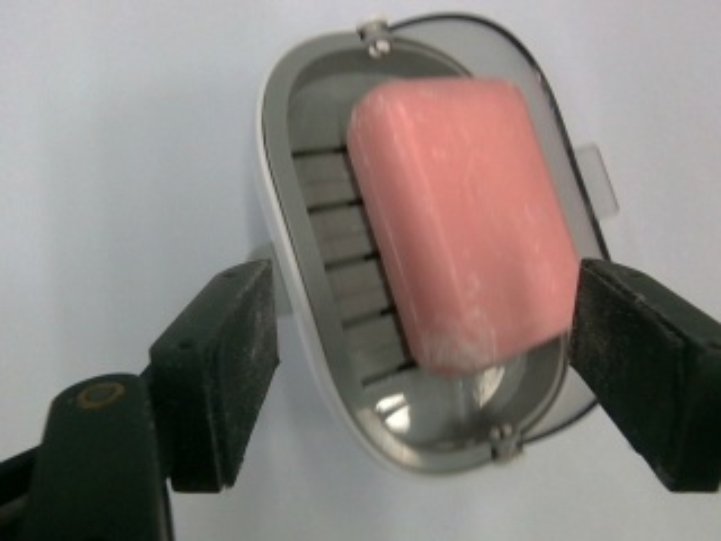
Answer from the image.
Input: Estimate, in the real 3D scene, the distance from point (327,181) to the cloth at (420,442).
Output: I can't see the cloth here.
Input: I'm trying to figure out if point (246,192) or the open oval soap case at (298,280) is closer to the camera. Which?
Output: The open oval soap case at (298,280).
